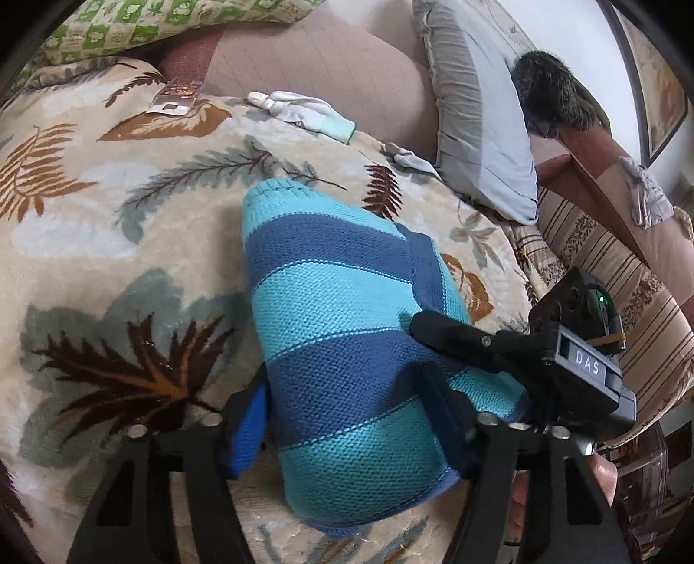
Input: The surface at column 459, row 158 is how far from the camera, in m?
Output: 0.386 m
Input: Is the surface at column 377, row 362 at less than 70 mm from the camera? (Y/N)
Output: N
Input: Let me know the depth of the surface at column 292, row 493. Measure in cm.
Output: 8.5 cm
